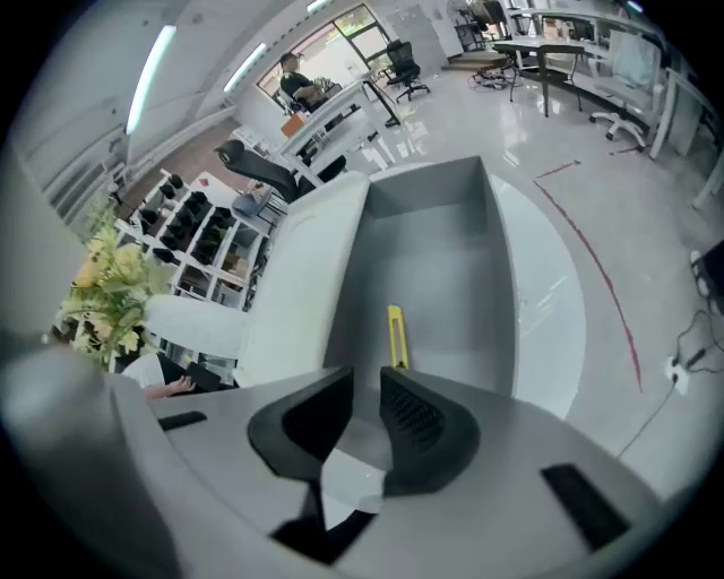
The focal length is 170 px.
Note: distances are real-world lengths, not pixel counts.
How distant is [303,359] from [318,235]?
0.117 metres

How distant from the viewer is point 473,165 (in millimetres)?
121

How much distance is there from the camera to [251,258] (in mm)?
2335

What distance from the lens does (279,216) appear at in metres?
2.816

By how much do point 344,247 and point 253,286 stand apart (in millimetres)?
2385

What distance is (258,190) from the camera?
106.27 inches

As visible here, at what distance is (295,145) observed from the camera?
740 millimetres

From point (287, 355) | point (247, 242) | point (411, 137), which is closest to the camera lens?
point (287, 355)

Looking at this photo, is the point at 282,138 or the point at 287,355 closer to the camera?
the point at 287,355

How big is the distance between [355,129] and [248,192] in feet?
9.374

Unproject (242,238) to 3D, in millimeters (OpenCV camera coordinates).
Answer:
(-2188, -837, 2553)

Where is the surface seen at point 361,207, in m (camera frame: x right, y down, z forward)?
(-0.006, -0.075, 0.155)

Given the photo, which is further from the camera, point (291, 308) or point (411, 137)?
point (411, 137)

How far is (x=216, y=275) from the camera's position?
173.8 cm

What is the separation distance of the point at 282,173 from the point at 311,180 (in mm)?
469

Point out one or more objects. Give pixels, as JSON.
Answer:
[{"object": "yellow utility knife", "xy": [396, 336]}, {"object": "open box", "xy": [441, 249]}]

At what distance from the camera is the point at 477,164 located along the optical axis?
0.119m

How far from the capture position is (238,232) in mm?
2436
